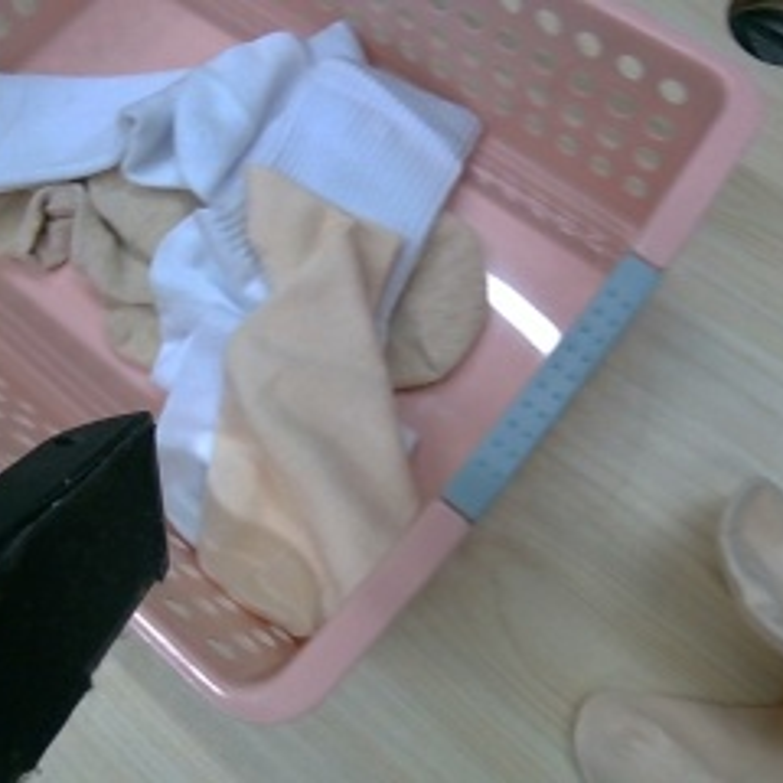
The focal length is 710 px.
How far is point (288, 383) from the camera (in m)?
0.222
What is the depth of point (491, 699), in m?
0.227
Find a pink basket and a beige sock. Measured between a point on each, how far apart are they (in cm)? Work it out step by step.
Pink basket: at (621, 115), depth ≈ 23.0 cm
Beige sock: at (311, 494), depth ≈ 21.2 cm
Offset across the image ≈ 15.5 cm
Depth offset = 23.0 − 21.2 = 1.8 cm
Distance = √(offset across the image² + depth offset²) = √(15.5² + 1.8²) = 15.6 cm
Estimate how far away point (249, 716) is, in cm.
15.1
